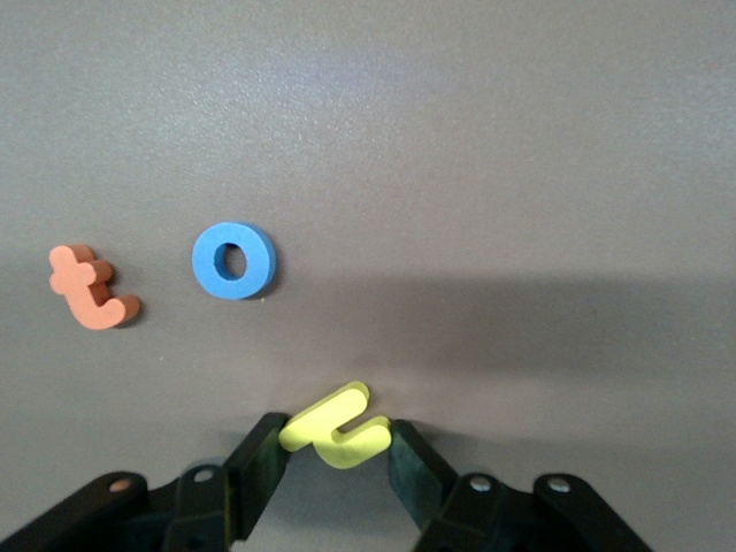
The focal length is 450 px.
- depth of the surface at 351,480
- ~6.1 in
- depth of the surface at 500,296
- ~5.5 in
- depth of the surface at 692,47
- ~4.9 in
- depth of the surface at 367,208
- ~5.5 in
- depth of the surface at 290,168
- ~5.5 in
